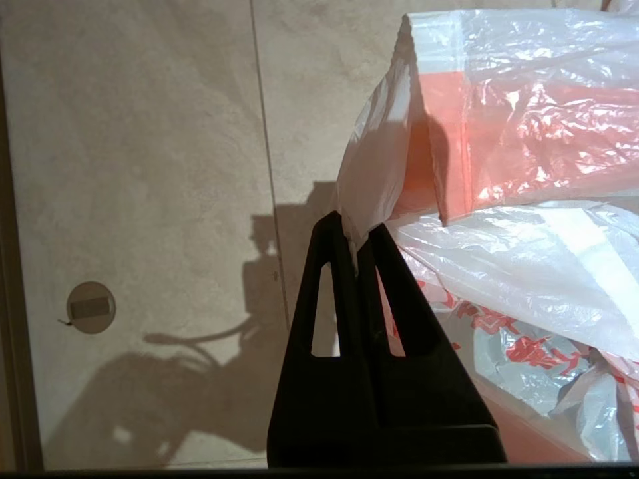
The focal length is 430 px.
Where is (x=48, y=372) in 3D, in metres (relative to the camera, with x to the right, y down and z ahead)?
(-0.311, 0.152, 0.483)

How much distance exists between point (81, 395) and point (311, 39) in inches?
18.48

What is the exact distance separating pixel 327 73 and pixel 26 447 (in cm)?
52.5

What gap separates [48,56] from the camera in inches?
18.94

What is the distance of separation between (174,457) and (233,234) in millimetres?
257

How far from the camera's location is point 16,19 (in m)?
0.484

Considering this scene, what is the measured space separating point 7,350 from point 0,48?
340 mm

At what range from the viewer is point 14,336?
1.527 feet

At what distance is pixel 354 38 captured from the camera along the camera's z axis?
1.488ft

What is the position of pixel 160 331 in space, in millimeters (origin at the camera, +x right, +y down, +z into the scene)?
(-177, 102, 472)

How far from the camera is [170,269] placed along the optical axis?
1.546 feet

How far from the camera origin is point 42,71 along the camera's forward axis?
48.1 centimetres

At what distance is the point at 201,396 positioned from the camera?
0.468 metres

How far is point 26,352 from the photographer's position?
0.477 m

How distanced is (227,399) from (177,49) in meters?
0.386

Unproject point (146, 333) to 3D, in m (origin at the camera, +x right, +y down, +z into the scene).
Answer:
(-0.193, 0.105, 0.474)

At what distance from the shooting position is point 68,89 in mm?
479

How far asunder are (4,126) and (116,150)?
135mm
